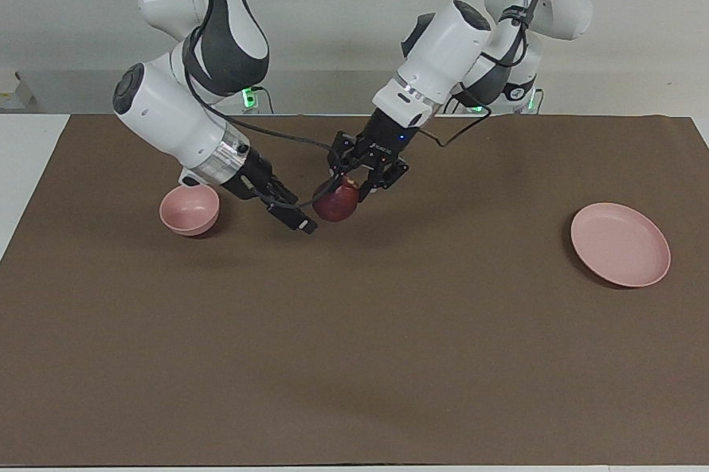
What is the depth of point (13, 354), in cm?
87.3
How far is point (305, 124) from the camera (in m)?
1.224
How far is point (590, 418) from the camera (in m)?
0.822
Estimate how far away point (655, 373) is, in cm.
86.9
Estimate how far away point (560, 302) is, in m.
0.942
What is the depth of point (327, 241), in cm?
102.2
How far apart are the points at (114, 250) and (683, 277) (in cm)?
115.5
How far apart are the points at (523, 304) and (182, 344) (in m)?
0.644
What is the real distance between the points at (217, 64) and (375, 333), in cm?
54.6
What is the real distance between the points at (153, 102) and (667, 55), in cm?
198.3
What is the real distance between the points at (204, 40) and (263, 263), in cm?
49.2
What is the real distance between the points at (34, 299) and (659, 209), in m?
1.305
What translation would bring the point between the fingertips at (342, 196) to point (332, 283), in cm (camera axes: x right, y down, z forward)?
-2.2, 17.1, 12.5
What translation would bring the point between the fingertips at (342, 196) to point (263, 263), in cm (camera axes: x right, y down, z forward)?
-16.3, 13.4, 15.0
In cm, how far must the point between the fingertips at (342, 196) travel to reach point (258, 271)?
26.5
